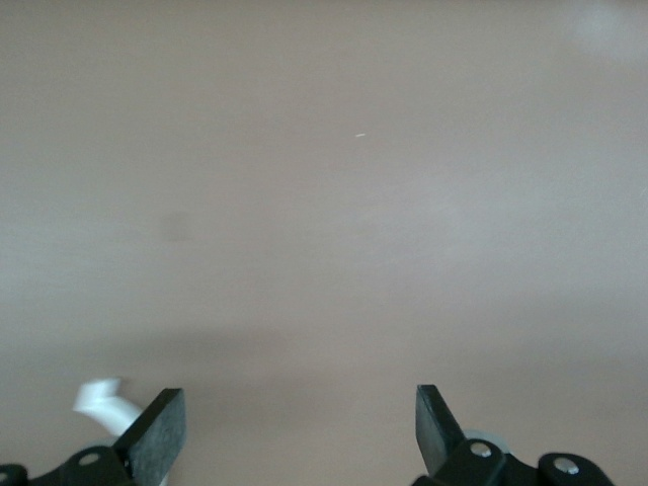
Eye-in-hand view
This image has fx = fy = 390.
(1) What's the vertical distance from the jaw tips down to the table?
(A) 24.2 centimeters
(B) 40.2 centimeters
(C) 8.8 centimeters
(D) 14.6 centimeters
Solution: A
